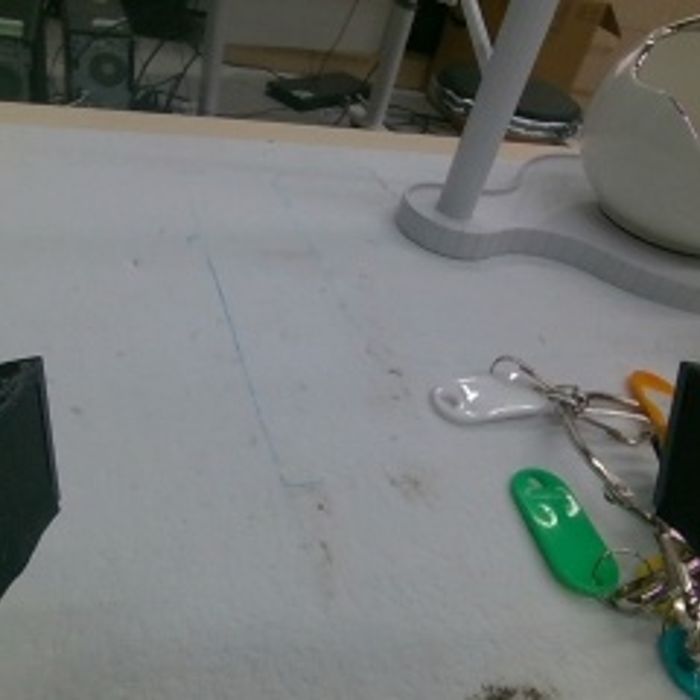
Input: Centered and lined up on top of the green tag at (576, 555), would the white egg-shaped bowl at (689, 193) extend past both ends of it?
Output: Yes
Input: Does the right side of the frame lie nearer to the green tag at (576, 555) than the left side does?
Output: Yes
